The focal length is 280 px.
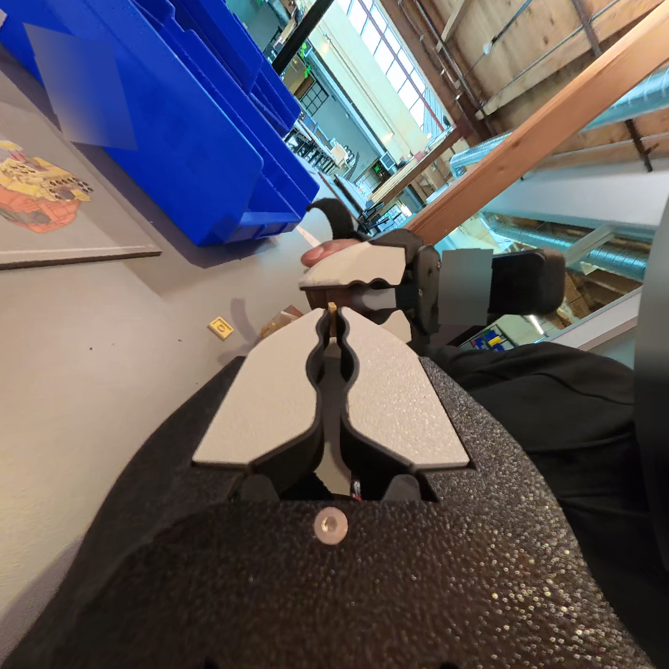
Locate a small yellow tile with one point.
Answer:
(220, 327)

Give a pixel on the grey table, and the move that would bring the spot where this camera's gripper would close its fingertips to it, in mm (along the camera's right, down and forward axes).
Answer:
(108, 362), offset (-116, 25, 2)

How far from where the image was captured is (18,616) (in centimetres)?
8.3

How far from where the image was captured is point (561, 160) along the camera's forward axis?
388.9 centimetres

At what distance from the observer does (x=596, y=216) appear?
8.568 ft

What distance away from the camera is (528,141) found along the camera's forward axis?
1.357 meters

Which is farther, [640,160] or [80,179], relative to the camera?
[640,160]

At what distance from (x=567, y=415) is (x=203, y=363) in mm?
334

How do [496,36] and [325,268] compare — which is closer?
[325,268]

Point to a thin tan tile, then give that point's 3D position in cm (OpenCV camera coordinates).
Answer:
(331, 307), at (-0.1, -1.2, 13.0)

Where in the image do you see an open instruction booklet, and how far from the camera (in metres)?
[54, 217], 0.167 metres

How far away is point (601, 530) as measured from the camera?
7.37 inches

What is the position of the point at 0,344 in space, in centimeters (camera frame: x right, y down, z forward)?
(-13.8, 0.4, 11.6)

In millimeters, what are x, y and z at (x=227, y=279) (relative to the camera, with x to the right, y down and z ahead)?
(-105, -53, 273)

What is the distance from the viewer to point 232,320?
24.2 cm

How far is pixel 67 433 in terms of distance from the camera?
116 millimetres

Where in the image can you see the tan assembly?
(278, 322)

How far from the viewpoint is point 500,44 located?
3710 millimetres

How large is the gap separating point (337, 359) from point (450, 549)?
311 mm

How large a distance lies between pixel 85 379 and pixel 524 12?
5.227 meters

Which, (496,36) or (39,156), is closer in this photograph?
(39,156)

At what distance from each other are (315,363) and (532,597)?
0.072 m
